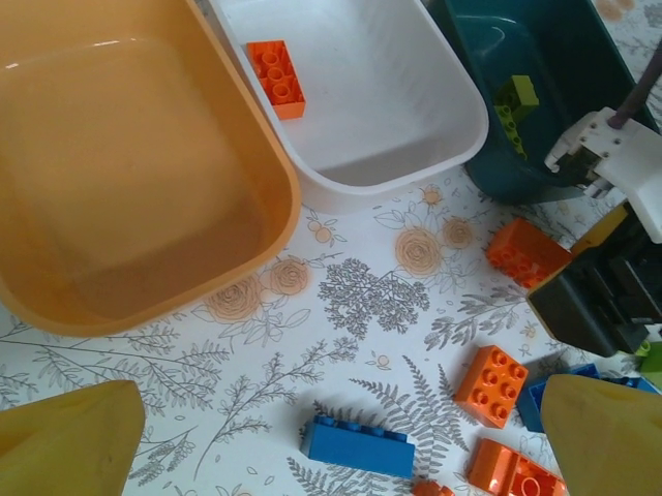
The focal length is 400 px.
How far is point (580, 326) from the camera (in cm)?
24.2
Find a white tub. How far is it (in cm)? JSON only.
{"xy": [393, 103], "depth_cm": 36.6}
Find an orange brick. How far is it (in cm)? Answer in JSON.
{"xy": [275, 78], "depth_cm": 32.4}
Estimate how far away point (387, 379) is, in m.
0.284
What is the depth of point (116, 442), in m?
0.084
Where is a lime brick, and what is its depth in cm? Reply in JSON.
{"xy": [514, 103], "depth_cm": 36.9}
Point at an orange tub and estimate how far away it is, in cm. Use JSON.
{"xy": [124, 176], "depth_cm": 28.5}
